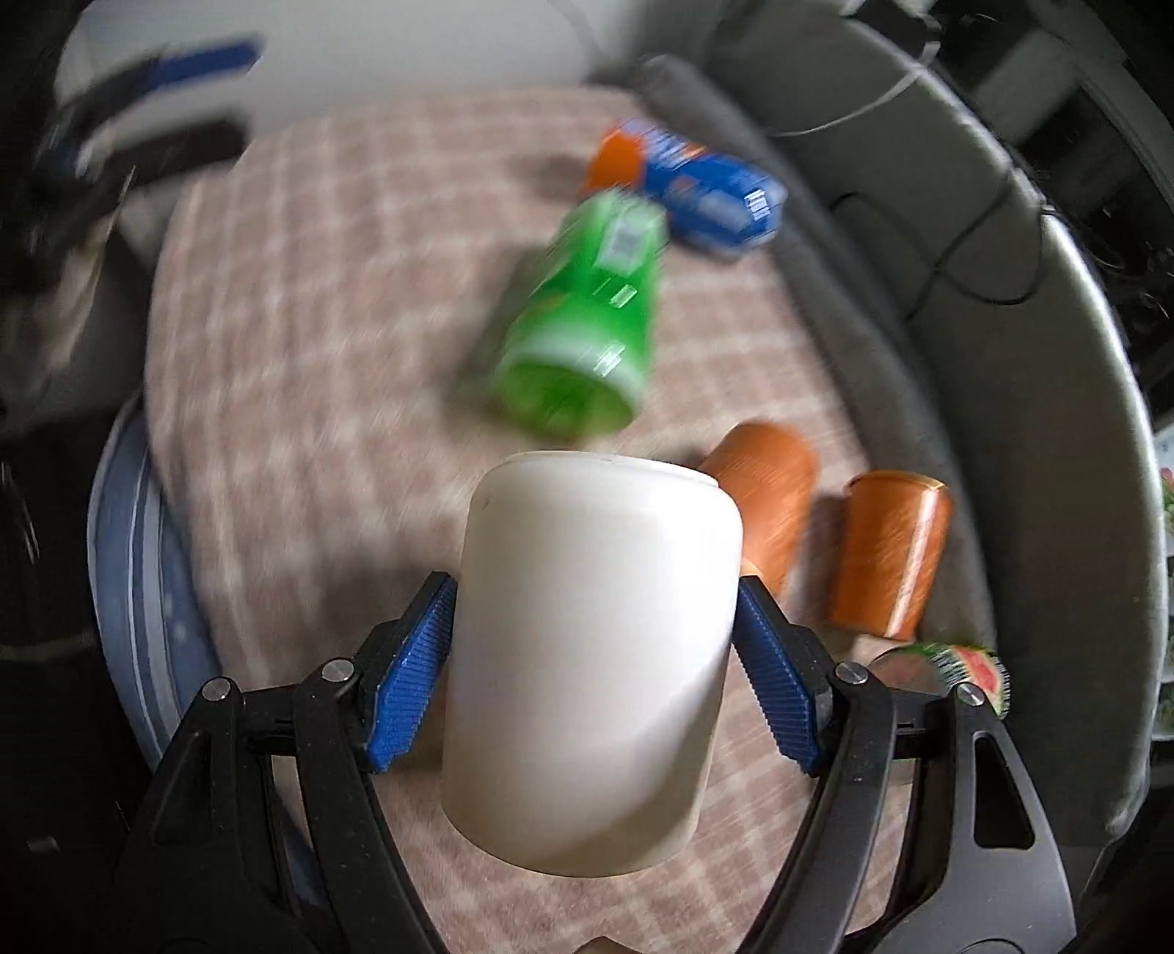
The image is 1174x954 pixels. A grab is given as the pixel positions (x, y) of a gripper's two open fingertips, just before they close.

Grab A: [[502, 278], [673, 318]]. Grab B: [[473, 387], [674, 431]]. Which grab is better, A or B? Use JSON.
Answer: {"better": "A", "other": "off_balance"}

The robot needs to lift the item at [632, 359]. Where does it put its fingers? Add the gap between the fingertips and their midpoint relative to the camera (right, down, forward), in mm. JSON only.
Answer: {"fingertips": [[512, 283], [663, 328]], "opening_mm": 77, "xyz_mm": [0, -77, 210]}

